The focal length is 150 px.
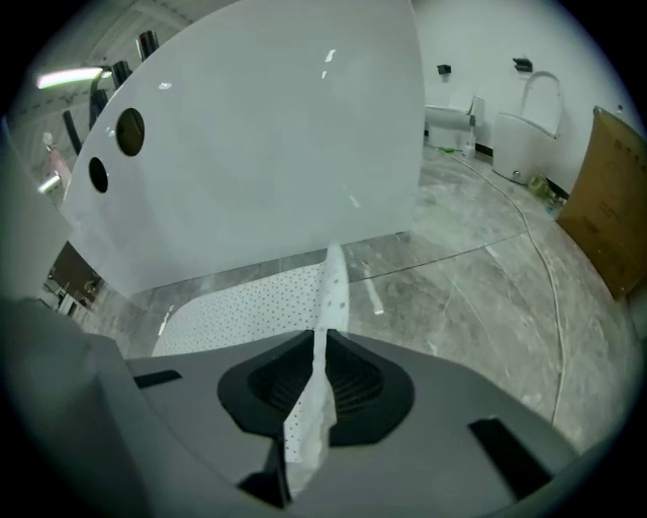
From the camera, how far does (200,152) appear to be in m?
0.216

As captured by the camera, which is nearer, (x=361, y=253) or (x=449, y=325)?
(x=449, y=325)

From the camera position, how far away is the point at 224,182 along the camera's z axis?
0.271m

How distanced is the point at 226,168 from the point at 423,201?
0.645 meters

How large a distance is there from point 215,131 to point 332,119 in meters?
0.214

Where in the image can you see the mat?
[244,305]

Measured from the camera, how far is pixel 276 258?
43.4cm

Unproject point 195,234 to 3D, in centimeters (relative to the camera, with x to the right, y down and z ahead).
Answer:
(-34.3, -6.2, 34.2)

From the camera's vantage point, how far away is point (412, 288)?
310 millimetres

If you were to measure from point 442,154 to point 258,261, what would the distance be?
1.688 metres

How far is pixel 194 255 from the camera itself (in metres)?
0.388

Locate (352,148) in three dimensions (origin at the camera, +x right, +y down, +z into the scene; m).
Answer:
(0.058, -0.213, 0.259)

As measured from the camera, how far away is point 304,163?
272mm

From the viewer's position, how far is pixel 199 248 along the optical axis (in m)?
0.374

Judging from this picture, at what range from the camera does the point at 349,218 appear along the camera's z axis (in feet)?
1.230

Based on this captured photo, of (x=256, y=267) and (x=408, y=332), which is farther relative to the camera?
(x=256, y=267)

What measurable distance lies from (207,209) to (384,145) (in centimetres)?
41.7
